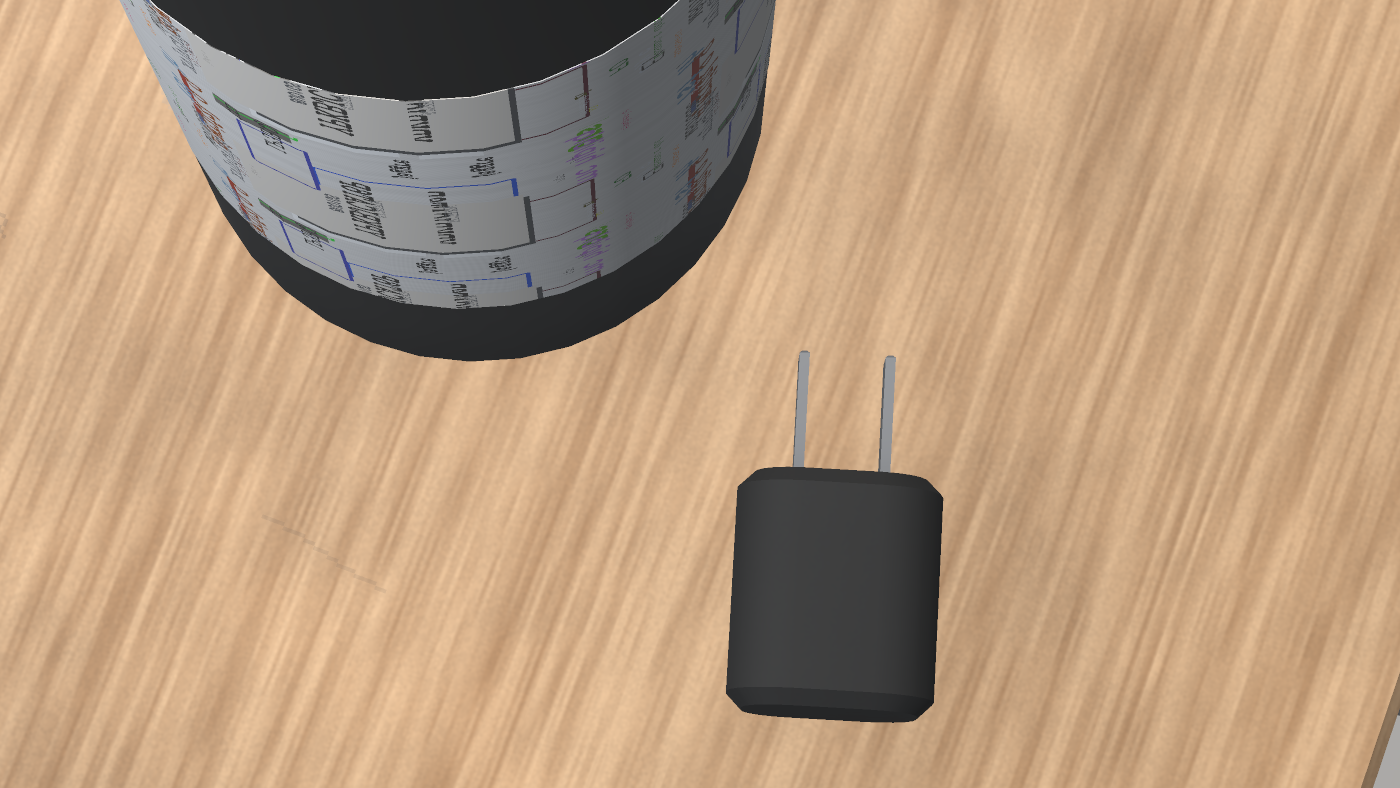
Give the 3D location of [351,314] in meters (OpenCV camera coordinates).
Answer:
(-0.051, -0.012, 0.575)

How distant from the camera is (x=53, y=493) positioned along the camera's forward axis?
0.587m

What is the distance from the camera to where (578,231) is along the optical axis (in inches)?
20.47

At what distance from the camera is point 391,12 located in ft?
1.326

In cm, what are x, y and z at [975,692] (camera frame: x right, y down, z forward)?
(4.1, 4.4, 58.4)

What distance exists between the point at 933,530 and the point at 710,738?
1.84 inches

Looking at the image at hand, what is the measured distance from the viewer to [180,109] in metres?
0.509

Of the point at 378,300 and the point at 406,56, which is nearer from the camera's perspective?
the point at 406,56

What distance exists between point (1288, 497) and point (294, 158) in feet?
0.596

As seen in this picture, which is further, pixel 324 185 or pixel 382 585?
pixel 382 585

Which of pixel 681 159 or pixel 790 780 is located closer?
pixel 681 159

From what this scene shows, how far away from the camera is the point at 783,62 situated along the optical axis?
60.1 centimetres

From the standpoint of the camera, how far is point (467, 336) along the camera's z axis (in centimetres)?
57.3

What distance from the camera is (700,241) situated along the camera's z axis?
1.913ft

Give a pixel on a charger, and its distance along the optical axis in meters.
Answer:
(835,585), 0.564 meters

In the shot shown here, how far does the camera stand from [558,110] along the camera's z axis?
17.93 inches

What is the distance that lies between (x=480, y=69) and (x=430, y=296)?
11.9 cm
